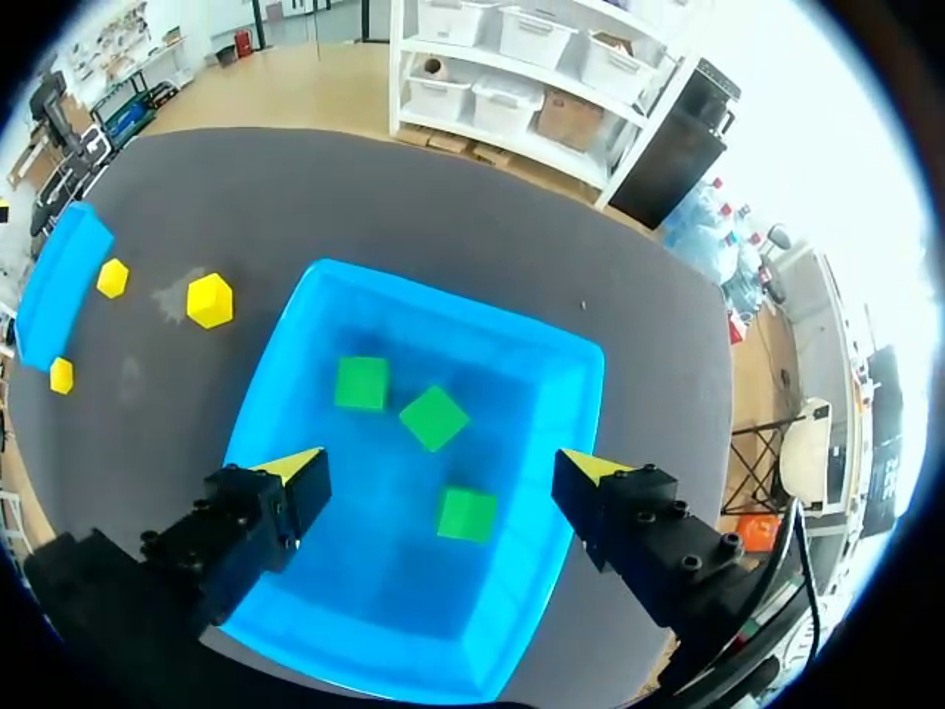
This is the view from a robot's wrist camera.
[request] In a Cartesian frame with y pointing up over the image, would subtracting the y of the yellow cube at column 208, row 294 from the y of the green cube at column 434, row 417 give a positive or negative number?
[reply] negative
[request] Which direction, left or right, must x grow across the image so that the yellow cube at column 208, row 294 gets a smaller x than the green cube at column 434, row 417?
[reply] right
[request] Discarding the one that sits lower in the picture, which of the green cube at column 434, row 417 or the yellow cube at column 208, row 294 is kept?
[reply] the yellow cube
